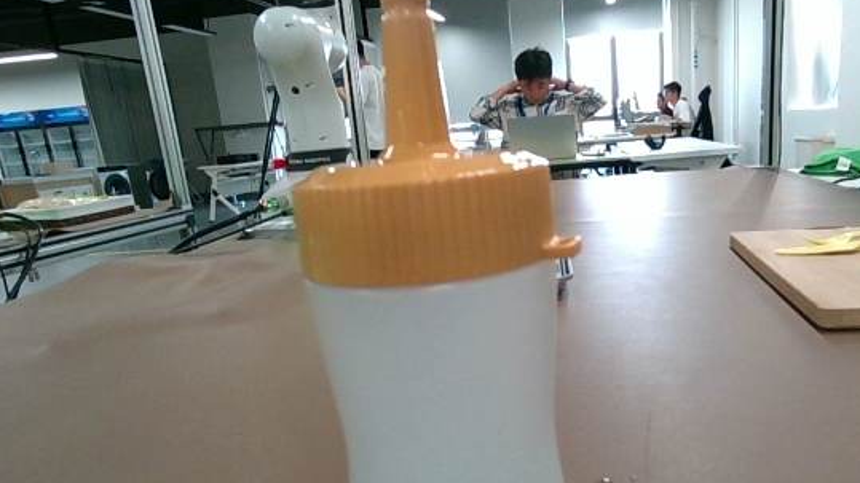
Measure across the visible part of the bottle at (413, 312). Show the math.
Real span ≈ 4.6 cm
Edges: (317, 317), (556, 305)
Span in the image = √((556 - 317)² + (317 - 305)²) = 239 px
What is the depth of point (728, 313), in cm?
51.3
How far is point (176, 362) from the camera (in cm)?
49.5
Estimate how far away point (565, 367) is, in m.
0.428
